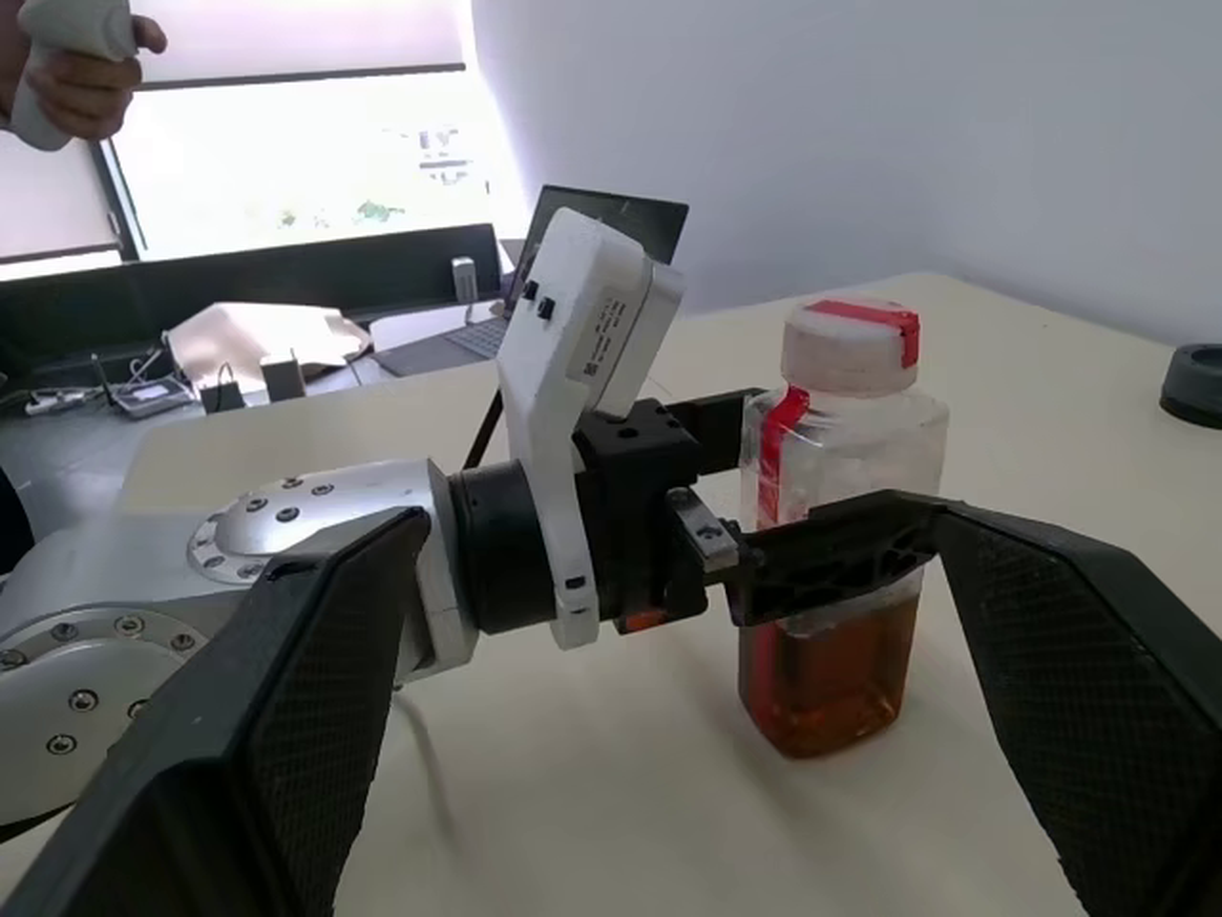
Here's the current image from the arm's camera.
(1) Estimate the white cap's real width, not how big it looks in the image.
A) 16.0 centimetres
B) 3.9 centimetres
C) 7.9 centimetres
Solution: B
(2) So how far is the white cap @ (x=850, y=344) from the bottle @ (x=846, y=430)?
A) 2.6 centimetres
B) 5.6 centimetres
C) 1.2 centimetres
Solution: A
